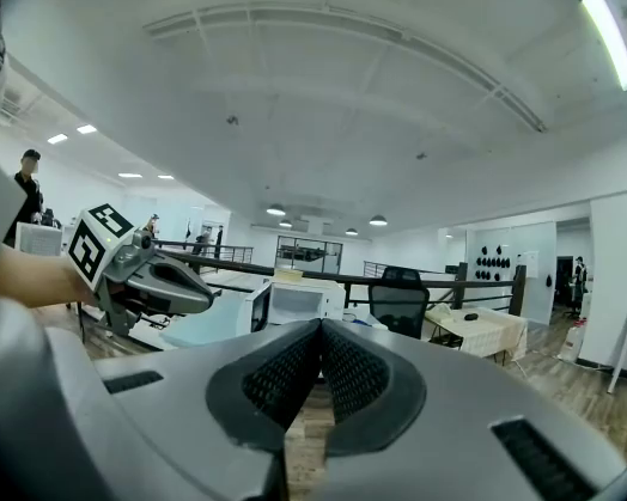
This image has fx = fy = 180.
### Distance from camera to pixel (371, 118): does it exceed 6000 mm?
no

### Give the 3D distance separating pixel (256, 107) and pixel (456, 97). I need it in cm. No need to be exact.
316 cm

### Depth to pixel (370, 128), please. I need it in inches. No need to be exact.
107 in

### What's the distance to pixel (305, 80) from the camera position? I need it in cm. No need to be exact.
192 cm

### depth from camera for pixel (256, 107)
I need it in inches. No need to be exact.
97 in

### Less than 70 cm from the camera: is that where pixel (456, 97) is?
no

